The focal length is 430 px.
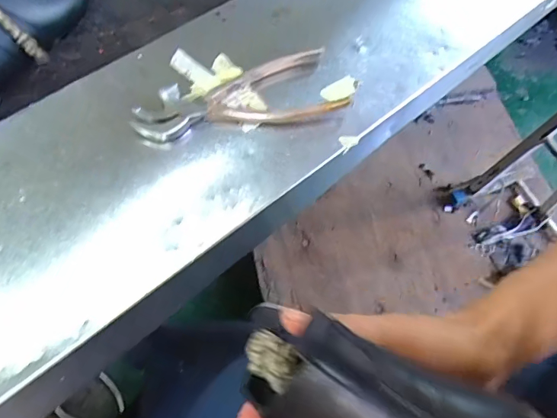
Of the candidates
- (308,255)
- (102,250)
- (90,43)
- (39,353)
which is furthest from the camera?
(308,255)

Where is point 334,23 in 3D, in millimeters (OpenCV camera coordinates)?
(60, -197, 456)

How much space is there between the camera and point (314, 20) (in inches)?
18.10

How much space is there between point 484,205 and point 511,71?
0.627m

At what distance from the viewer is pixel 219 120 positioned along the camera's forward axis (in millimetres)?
388

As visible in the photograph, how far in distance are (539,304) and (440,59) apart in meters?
0.274

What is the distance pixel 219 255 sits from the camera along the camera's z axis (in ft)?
1.181

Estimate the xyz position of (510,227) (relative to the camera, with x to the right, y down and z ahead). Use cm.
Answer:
(54.5, 4.4, 100.7)

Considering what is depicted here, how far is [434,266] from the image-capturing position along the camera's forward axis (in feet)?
3.192

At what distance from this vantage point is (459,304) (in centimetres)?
91.9

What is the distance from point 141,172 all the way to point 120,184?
2.0cm

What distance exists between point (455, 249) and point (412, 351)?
32.53 inches

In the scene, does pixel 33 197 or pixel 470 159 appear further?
pixel 470 159

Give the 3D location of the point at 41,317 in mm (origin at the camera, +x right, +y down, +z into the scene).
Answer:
(-172, 79, 312)

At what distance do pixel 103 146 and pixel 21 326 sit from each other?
0.158m

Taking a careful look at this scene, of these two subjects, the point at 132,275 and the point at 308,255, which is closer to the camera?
the point at 132,275

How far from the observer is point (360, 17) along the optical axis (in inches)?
18.32

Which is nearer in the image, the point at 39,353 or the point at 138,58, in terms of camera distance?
the point at 39,353

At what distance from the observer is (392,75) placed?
17.22 inches

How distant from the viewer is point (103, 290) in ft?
1.059

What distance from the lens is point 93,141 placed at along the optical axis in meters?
0.382

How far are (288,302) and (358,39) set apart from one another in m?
0.617

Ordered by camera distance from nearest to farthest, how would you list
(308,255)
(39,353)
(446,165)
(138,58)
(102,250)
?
(39,353) → (102,250) → (138,58) → (308,255) → (446,165)
